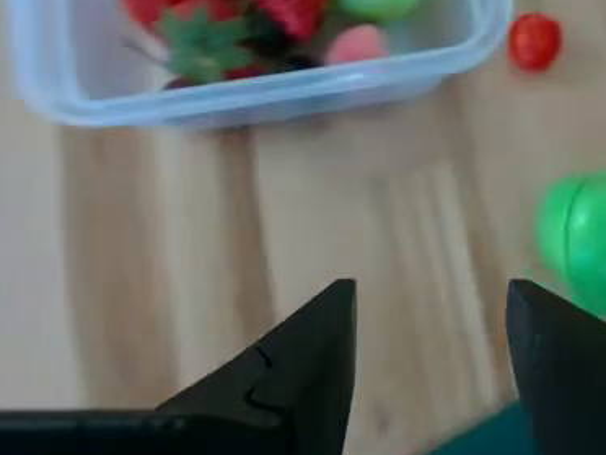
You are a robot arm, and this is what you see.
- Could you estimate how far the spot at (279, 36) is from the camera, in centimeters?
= 24.2
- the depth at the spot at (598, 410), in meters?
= 0.064
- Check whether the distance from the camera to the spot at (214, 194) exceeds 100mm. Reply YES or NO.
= YES
